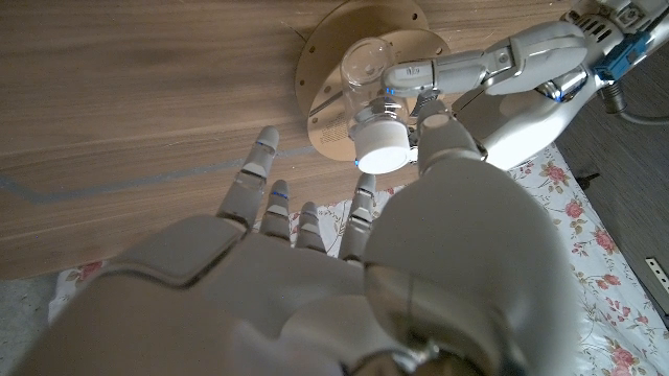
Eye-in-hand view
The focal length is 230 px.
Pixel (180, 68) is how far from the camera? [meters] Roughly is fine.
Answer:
about 0.24 meters
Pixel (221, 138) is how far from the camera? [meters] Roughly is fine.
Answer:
about 0.34 meters
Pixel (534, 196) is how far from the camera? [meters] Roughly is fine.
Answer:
about 0.83 meters
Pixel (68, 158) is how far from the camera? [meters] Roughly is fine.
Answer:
about 0.29 meters
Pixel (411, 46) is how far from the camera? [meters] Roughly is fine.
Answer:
about 0.24 meters
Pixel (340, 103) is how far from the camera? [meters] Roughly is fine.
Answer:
about 0.27 meters
